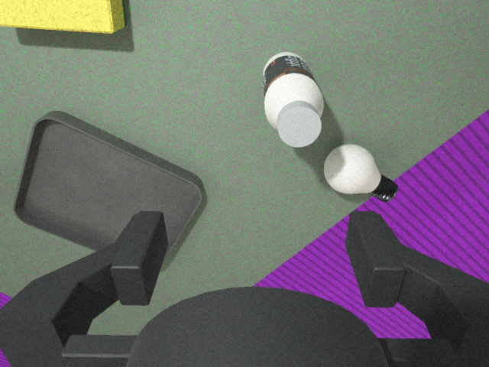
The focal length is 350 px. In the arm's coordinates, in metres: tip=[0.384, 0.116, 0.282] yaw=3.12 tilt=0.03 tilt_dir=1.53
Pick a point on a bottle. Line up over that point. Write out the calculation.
Bottle: at (292, 99)
Going straight down, the gripper lands at: (255, 64)
Error right in the image ≈ 0.026 m
Error up in the image ≈ 0.002 m
Image right, in the arm's axes = (cos(yaw), sin(yaw)) = (cos(3.12), sin(3.12)) = (-1.000, 0.022)
Image up, in the arm's axes = (-sin(yaw), cos(yaw)) = (-0.022, -1.000)
Move = error right * image right + error up * image up = 0.026 * (-1.000, 0.022) + 0.002 * (-0.022, -1.000) = (-0.026, -0.001) m
Target = tip + move = (0.384, 0.116) + (-0.026, -0.001) = (0.358, 0.115) m
Distance to move = sqrt((-0.026)^2 + (-0.001)^2) = 0.026 m
Already lined up (within 0.02 m)? 0.026 >= 0.02, so no
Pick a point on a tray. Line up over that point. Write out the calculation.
Tray: at (98, 184)
Going straight down, the gripper lands at: (255, 64)
Error right in the image ≈ -0.192 m
Error up in the image ≈ -0.139 m
Image right, in the arm's axes = (cos(yaw), sin(yaw)) = (cos(3.12), sin(3.12)) = (-1.000, 0.022)
Image up, in the arm's axes = (-sin(yaw), cos(yaw)) = (-0.022, -1.000)
Move = error right * image right + error up * image up = -0.192 * (-1.000, 0.022) + (-0.139) * (-0.022, -1.000) = (0.195, 0.135) m
Target = tip + move = (0.384, 0.116) + (0.195, 0.135) = (0.579, 0.251) m
Distance to move = sqrt(0.195^2 + 0.135^2) = 0.237 m
Already lined up (within 0.02 m)? 0.237 >= 0.02, so no
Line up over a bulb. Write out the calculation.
Bulb: at (357, 173)
Going straight down, the gripper lands at: (255, 64)
Error right in the image ≈ 0.102 m
Error up in the image ≈ -0.097 m
Image right, in the arm's axes = (cos(yaw), sin(yaw)) = (cos(3.12), sin(3.12)) = (-1.000, 0.022)
Image up, in the arm's axes = (-sin(yaw), cos(yaw)) = (-0.022, -1.000)
Move = error right * image right + error up * image up = 0.102 * (-1.000, 0.022) + (-0.097) * (-0.022, -1.000) = (-0.100, 0.099) m
Target = tip + move = (0.384, 0.116) + (-0.100, 0.099) = (0.284, 0.215) m
Distance to move = sqrt((-0.100)^2 + 0.099^2) = 0.141 m
Already lined up (within 0.02 m)? 0.141 >= 0.02, so no
